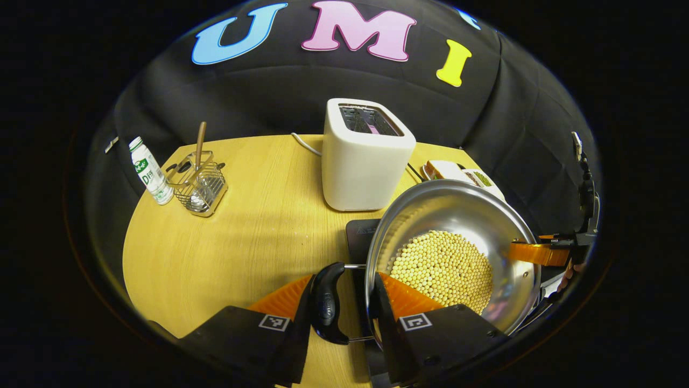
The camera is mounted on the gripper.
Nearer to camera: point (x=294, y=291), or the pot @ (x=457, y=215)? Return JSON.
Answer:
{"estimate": "point (x=294, y=291)"}
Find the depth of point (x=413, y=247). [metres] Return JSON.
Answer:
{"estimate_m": 0.201}
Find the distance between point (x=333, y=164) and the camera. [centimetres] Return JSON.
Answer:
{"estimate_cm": 23.7}
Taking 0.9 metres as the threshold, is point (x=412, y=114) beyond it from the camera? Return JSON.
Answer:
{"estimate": false}
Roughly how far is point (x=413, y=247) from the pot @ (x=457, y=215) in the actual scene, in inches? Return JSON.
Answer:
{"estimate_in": 3.7}
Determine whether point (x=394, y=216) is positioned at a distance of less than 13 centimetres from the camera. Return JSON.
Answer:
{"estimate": false}
